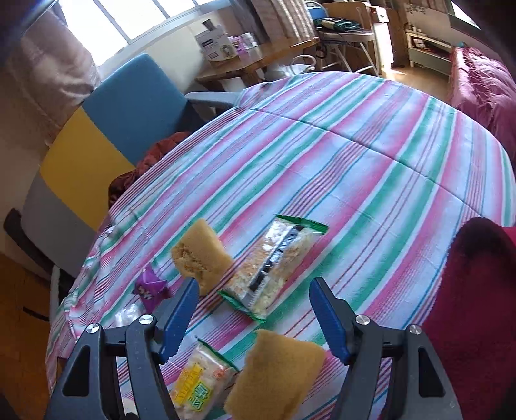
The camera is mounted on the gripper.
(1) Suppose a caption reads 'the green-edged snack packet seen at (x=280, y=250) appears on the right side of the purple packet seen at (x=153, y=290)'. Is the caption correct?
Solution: yes
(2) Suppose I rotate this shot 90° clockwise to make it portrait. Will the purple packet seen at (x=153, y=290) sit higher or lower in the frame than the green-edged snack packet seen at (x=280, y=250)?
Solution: higher
